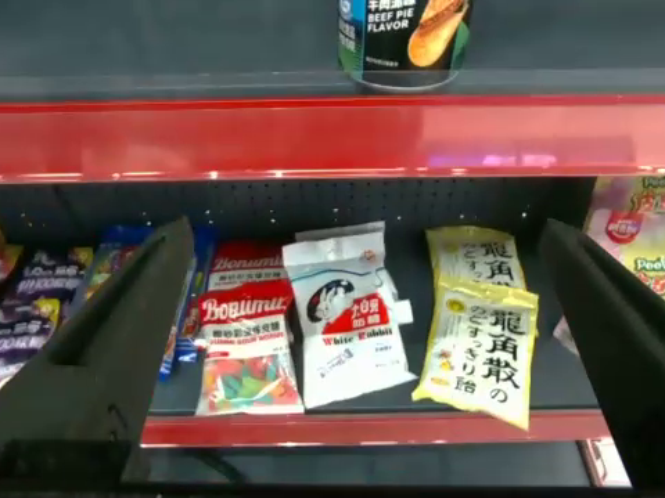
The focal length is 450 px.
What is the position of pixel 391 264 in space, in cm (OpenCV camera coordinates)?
(8.8, 2.4, 68.3)

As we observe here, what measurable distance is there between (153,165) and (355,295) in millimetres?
396

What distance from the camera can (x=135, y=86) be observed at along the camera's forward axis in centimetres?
21.9

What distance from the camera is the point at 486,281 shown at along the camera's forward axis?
0.638 meters

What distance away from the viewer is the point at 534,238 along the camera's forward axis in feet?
2.336

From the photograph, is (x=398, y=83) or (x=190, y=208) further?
(x=190, y=208)

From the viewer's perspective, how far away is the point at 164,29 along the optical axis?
11.01 inches

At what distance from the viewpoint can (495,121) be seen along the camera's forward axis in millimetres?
223

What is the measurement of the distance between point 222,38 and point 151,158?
0.093 metres

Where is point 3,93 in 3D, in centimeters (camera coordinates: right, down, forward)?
(-16.3, -7.7, 22.4)

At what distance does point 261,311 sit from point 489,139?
408 mm

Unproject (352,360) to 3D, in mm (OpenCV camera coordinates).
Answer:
(24, 136, 555)

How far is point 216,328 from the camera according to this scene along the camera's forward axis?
0.574m

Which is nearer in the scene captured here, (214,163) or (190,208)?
(214,163)

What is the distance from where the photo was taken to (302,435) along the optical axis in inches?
21.54

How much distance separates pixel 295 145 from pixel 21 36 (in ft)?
0.642

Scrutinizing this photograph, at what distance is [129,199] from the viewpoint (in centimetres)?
66.5

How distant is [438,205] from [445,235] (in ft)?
0.164

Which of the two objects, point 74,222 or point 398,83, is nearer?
point 398,83

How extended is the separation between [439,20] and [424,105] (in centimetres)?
3.8

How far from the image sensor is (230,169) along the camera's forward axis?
23.0 cm
